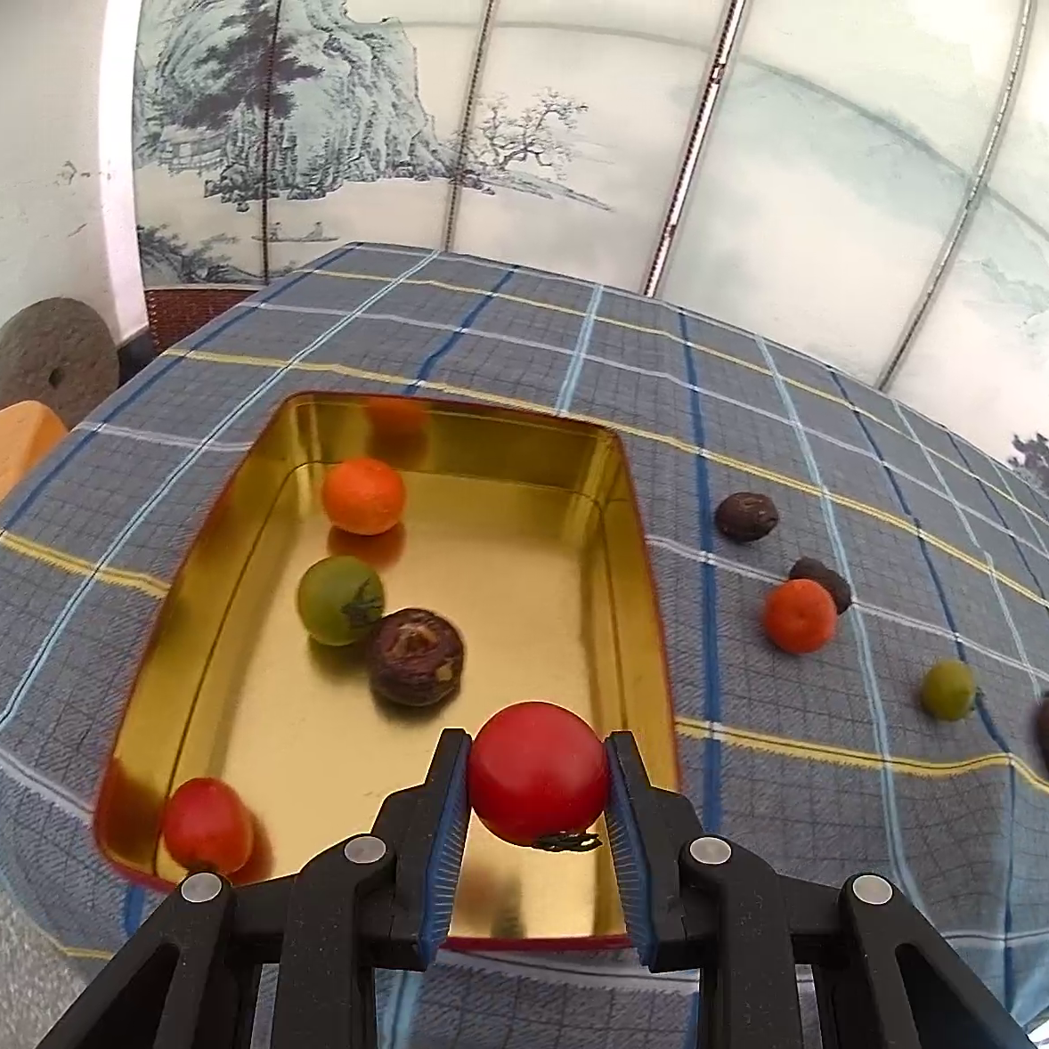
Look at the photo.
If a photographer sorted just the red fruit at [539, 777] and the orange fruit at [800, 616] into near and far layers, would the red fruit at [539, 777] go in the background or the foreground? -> the foreground
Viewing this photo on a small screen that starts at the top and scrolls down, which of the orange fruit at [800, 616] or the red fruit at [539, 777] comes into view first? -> the orange fruit
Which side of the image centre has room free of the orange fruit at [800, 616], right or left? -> left
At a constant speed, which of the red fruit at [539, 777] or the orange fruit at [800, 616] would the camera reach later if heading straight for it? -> the orange fruit
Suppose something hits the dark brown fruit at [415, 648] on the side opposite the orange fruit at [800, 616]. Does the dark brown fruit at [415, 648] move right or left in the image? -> right
